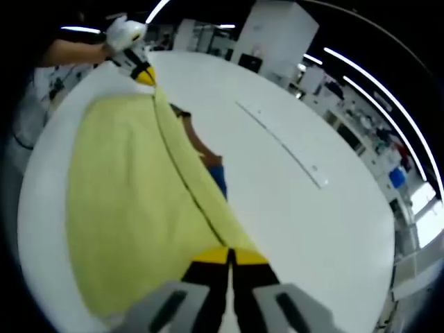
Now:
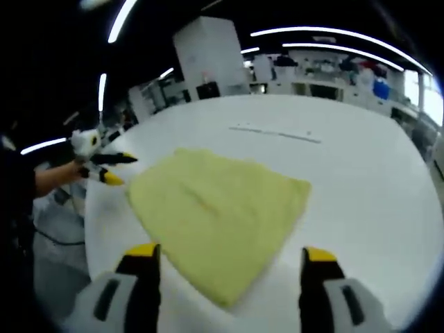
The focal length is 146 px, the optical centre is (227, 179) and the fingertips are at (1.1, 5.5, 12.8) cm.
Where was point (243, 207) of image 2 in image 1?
[165, 215]
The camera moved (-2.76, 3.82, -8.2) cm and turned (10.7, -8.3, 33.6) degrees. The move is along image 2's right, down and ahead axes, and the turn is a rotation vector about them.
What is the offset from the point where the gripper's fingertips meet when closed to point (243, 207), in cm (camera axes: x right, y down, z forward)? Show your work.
Same point in image 1: (165, 215)
Lens distortion: small
Corrected for the turn = (165, 215) rotated by (-10.7, 8.3, -33.6) degrees = (222, 267)
Shift in y = 267 - 207 = 60 px
Pixels from centre = 267 - 179 = 88 px
Depth = (focal length · move down - pixels from centre · move ahead) / shift = (146 · 3.82 - 88 · (-8.2)) / 60 = (557.72 - (-721.6)) / 60 = 1279.32 / 60 = 21.3 cm
Right of the camera = (x - centre x) · depth / focal length = (243 - 227) · 21.3 / 146 = 2.3 cm
Down from the camera = (y - centre y) · depth / focal length = (207 - 179) · 21.3 / 146 = 4.1 cm
From the fingertips = (right, down, depth) - fingertips = (2.3, 4.1, 21.3) - (1.1, 5.5, 12.8) = (1.2, -1.4, 8.5) cm
Between the fingers? no
